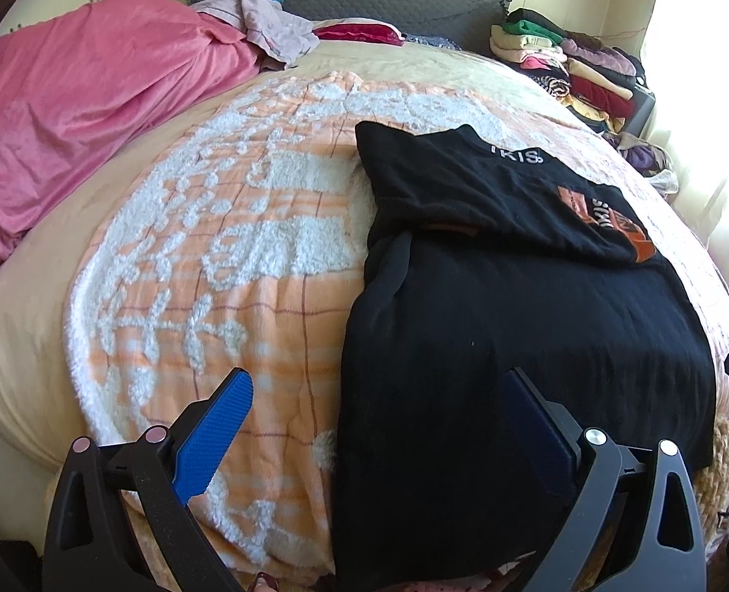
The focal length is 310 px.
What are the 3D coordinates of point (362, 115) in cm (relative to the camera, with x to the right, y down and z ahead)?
(-0.5, -26.4, 39.3)

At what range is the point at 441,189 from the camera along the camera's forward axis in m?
0.236

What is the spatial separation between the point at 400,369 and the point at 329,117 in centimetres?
39.2

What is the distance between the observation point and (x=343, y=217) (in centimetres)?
24.3

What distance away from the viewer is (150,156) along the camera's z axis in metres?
0.307

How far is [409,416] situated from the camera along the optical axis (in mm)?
140

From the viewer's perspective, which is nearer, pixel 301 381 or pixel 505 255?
pixel 301 381

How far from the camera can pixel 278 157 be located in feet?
0.967

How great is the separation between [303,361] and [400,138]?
0.771 feet

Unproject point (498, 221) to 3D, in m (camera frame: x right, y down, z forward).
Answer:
(0.102, -0.057, 0.214)

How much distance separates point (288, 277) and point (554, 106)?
107.1 cm

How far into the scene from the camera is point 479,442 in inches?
5.55

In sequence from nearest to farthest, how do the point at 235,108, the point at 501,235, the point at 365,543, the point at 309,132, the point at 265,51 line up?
the point at 365,543 → the point at 501,235 → the point at 309,132 → the point at 235,108 → the point at 265,51

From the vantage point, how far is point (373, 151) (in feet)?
0.866

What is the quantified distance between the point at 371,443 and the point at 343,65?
2.936 feet

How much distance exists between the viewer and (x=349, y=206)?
25.4cm

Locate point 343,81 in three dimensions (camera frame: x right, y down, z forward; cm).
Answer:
(-4.3, -41.1, 48.3)

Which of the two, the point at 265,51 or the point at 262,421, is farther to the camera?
the point at 265,51

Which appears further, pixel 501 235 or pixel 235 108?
pixel 235 108

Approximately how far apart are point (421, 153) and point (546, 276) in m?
0.162

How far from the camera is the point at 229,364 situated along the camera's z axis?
0.160 meters

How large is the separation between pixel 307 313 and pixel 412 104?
0.454m

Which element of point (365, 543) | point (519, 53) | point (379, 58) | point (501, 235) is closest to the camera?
point (365, 543)
